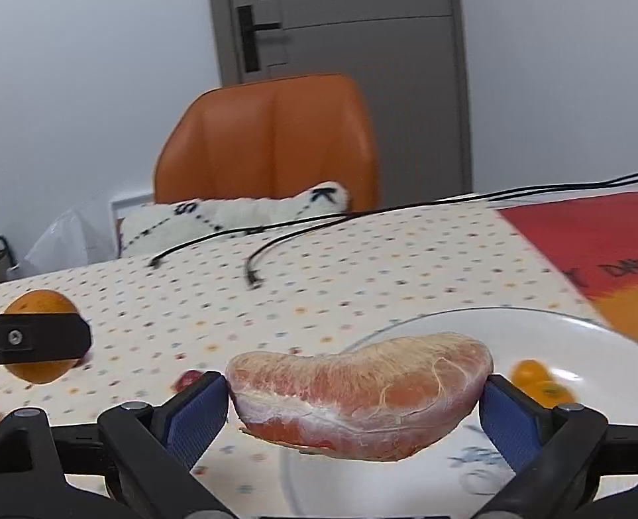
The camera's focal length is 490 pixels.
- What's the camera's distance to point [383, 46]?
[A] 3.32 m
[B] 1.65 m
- B
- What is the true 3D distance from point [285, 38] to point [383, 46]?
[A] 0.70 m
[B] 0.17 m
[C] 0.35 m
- C
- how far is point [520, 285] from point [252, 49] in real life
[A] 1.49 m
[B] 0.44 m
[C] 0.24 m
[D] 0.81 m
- A
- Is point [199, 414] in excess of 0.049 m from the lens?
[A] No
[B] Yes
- B
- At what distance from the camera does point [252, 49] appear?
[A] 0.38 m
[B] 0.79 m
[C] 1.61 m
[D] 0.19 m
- C
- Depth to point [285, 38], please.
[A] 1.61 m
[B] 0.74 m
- A
